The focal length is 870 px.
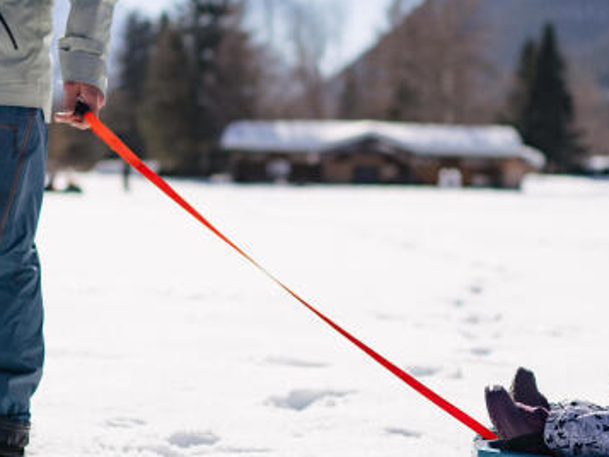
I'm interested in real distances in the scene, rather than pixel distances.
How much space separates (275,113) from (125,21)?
14.8 metres

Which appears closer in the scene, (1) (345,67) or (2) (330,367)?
(2) (330,367)

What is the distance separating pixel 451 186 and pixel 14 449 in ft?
127

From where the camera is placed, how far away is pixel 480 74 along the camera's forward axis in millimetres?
49331

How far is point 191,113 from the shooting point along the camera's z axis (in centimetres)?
4402

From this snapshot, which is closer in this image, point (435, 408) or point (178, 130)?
point (435, 408)

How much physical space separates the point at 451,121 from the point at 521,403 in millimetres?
47579

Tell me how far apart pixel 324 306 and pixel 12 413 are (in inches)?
128

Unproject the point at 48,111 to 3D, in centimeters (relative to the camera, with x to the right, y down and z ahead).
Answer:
(-71, -33, 241)

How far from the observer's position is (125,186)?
26629mm

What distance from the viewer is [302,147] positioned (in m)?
39.6

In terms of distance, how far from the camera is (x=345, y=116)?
54401 mm

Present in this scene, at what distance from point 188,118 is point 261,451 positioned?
139ft

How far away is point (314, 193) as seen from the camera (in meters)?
26.9

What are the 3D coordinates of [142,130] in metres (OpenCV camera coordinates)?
(-8.63, -5.27, 46.41)

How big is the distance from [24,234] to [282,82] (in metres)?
49.7

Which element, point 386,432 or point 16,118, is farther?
point 386,432

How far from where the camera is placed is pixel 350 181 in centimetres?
4063

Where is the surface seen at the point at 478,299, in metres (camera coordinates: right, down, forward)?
(1.17, 0.47, 5.88)

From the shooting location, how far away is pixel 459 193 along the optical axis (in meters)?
30.0

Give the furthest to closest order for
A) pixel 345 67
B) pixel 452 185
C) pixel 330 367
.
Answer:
pixel 345 67 > pixel 452 185 > pixel 330 367

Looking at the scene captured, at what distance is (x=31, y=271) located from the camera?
7.60 feet

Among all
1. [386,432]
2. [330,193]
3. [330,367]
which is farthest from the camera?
[330,193]
